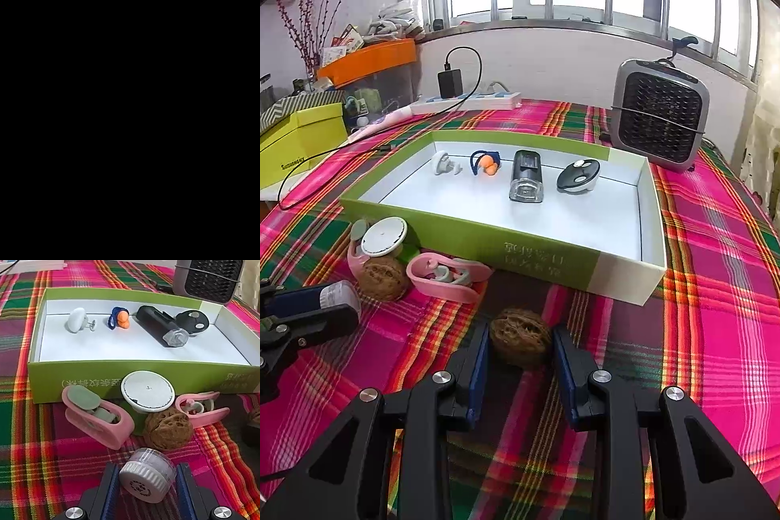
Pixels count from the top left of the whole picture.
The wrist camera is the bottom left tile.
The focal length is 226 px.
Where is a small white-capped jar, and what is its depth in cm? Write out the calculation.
Pixel: (147, 480)
Edges: (127, 461), (169, 489)
Span in the image = √((169 − 127)² + (489 − 461)²) = 50 px
Real span ≈ 2.6 cm
Depth = focal length × real span / span in the image = 226 × 2.6 / 50 = 11.8 cm
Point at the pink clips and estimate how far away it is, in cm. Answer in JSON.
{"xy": [98, 418], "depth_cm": 13.1}
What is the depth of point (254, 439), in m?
0.16
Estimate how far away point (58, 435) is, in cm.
13.8
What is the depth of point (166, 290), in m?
0.37
